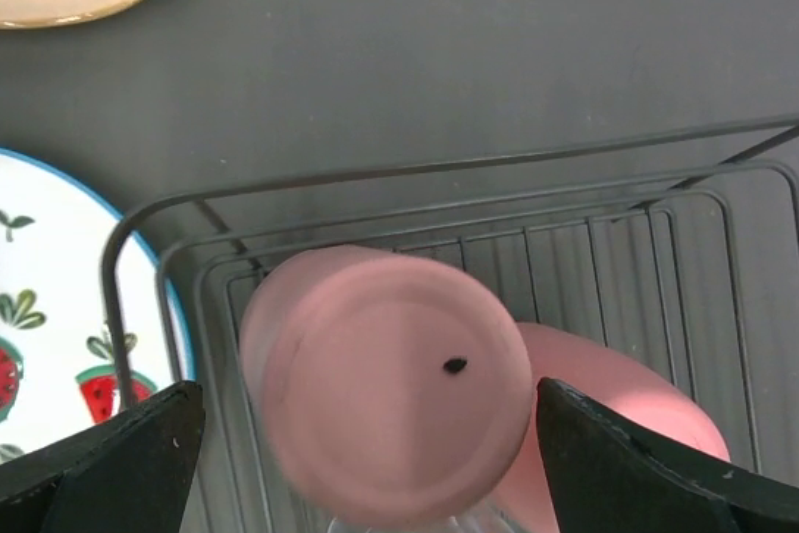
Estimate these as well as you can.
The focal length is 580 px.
[INFO] left or right from the fingertips to the dish rack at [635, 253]: right
[INFO] gap fingertips the pink cup at [387, 363] (mm): 30
[INFO] forward gap from the gripper tips along the gripper's axis to the dish rack (mm): 132
